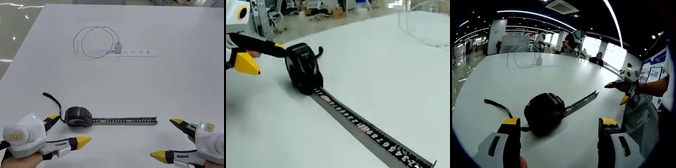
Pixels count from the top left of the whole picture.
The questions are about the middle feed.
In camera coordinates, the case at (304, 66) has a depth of 12.6 inches.
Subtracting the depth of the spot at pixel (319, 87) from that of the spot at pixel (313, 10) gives 184.4 inches.
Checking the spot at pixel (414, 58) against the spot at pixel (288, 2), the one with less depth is the spot at pixel (414, 58).
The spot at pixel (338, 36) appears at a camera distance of 24.8 inches.
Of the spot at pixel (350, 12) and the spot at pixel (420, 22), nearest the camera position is the spot at pixel (420, 22).
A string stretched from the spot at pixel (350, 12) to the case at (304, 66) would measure 194.0 inches.
